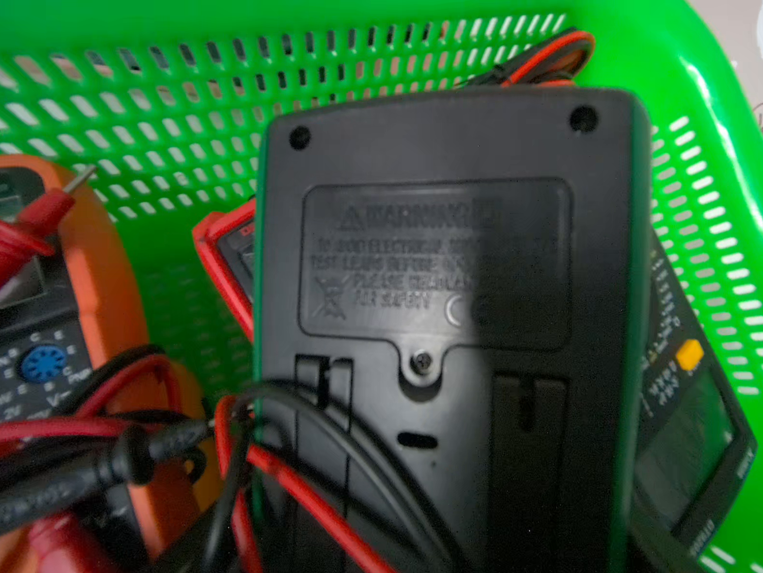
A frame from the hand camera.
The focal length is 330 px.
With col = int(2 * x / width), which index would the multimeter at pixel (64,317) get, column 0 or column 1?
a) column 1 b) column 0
b
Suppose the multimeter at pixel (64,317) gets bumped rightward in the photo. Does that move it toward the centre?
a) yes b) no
a
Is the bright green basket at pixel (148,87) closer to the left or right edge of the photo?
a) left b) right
a
